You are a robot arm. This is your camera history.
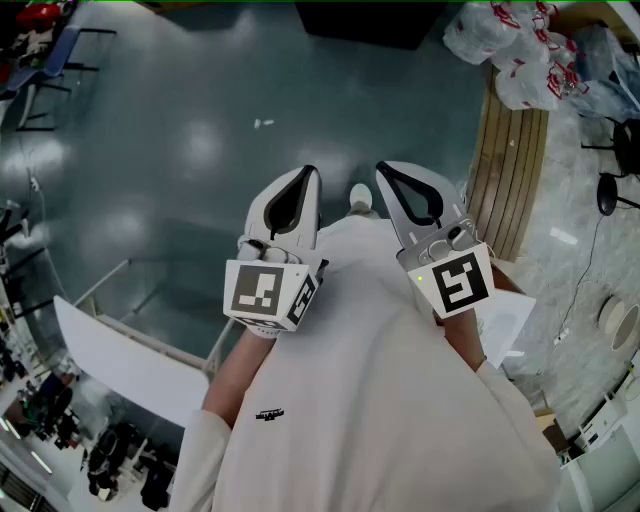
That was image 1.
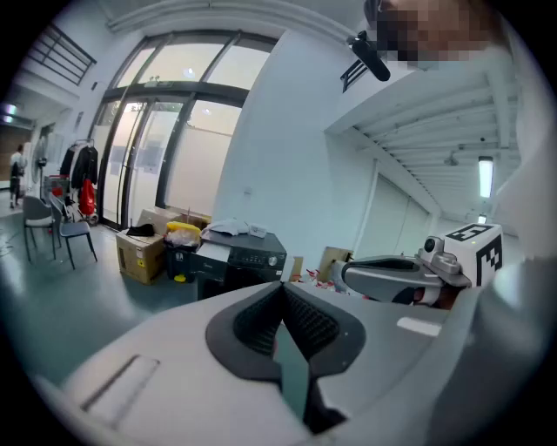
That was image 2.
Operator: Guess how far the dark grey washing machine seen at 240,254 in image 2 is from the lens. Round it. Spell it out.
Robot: eighty-one centimetres
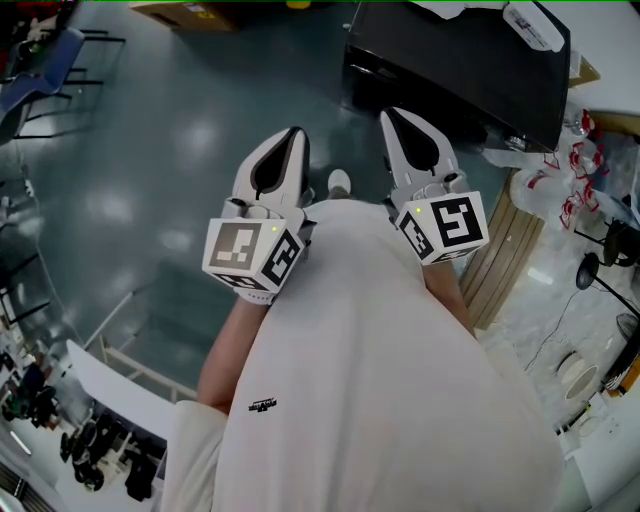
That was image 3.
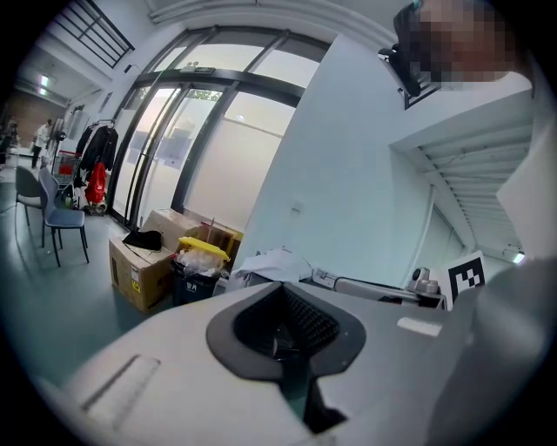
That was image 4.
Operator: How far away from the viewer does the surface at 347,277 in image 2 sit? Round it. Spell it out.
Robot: thirteen centimetres
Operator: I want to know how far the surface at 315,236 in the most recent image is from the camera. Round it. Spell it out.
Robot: one hundred twenty-two centimetres
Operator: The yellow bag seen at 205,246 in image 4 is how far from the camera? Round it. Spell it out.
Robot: eighty-four centimetres
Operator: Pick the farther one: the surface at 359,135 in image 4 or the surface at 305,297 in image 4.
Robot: the surface at 359,135 in image 4
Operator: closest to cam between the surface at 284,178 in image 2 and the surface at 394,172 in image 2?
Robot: the surface at 284,178 in image 2
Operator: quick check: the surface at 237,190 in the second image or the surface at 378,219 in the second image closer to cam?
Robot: the surface at 237,190 in the second image
